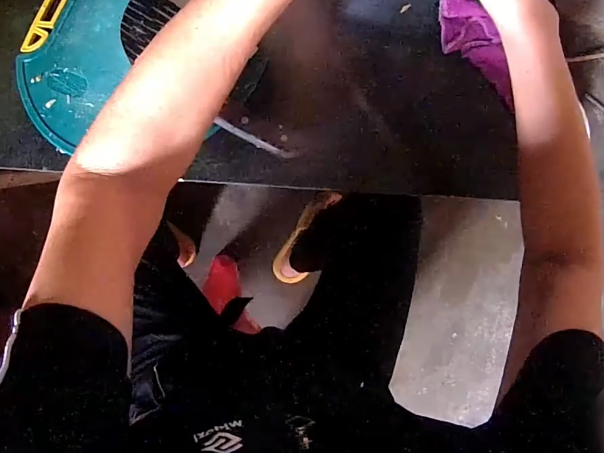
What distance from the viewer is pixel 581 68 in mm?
1164

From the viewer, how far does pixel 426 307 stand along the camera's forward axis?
1.137 m

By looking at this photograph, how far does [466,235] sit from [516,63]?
37.44 inches

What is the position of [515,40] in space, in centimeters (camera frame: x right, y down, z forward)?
(15.6, -13.0, 25.1)

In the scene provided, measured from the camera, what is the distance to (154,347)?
0.495m

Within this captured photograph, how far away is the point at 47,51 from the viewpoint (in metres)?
0.362

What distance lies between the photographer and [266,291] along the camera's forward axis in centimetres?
107.1

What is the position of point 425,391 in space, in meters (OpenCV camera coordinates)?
(0.368, 0.501, 1.146)

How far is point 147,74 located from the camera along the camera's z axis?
23.5 centimetres

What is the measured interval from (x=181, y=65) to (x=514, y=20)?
232 millimetres

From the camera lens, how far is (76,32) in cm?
36.7

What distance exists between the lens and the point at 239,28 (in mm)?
236

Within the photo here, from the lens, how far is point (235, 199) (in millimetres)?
1025

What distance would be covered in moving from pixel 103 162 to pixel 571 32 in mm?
1520

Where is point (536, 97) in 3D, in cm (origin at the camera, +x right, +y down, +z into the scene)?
(17.3, -9.0, 26.0)
